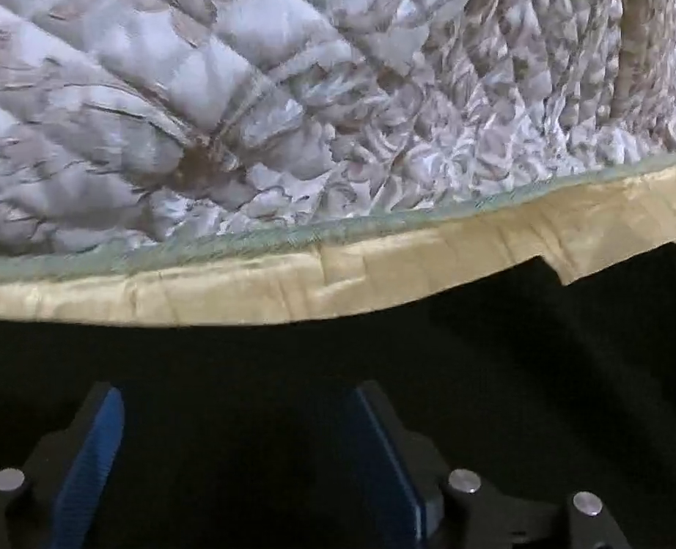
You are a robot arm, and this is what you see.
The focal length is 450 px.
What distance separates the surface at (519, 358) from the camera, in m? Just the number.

0.175

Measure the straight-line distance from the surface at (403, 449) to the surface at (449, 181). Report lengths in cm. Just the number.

22.2

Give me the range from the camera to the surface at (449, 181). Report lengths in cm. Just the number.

28.2

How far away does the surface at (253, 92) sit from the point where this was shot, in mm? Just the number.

174

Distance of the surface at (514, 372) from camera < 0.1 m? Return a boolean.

false

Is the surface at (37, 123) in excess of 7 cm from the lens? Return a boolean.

true

